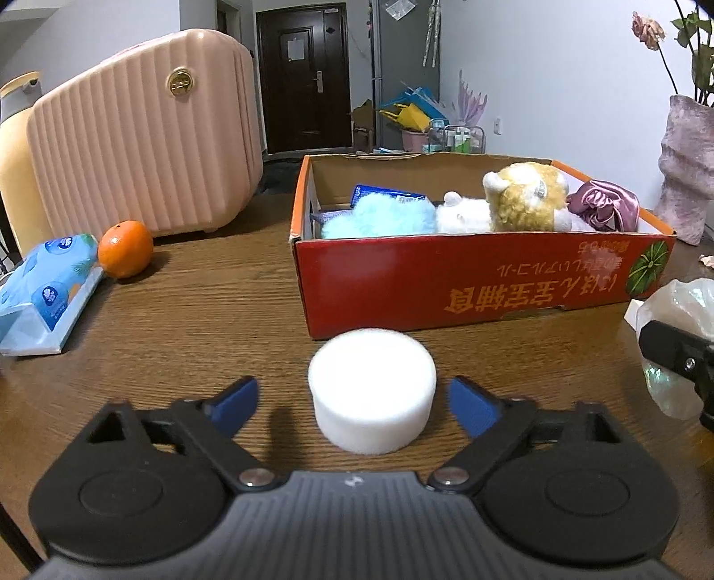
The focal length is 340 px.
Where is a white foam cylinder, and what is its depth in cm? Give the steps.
Pixel: (373, 379)
Opposite edges: (311, 391), (434, 391)
Span in pixels = 434 - 311 = 123 px
Physical span ≈ 5.5 cm
Depth = focal length × physical span / span in pixels = 340 × 5.5 / 123 = 15.2 cm
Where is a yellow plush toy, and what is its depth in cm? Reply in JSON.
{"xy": [526, 194], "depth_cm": 17.3}
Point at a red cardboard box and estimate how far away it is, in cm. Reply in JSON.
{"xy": [400, 283], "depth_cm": 18.9}
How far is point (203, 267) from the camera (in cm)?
29.7
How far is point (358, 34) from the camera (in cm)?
337.5
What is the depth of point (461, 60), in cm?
180.1
